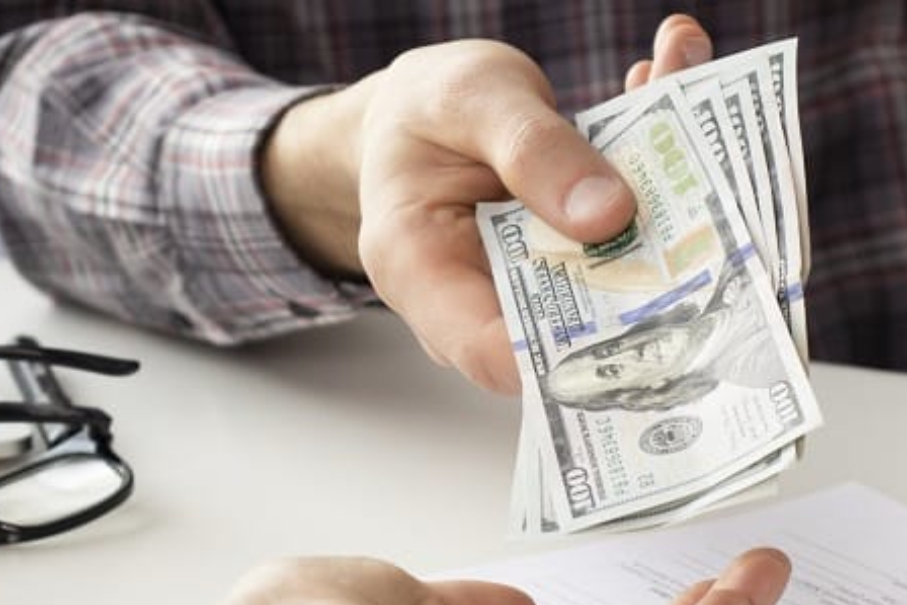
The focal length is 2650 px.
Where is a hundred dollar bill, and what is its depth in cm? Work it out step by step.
Pixel: (648, 336)
Edges: (644, 94), (648, 510)
Apparent size = √((648 − 644)² + (510 − 94)²) = 416 px
True size ≈ 11.6 cm
Depth = focal length × true size ÷ apparent size = 2650 × 11.6 ÷ 416 = 73.9 cm
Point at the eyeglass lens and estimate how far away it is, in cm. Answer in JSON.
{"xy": [47, 492], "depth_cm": 79.7}
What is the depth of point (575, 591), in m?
0.726
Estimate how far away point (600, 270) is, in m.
0.760
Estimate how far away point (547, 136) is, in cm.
73.5
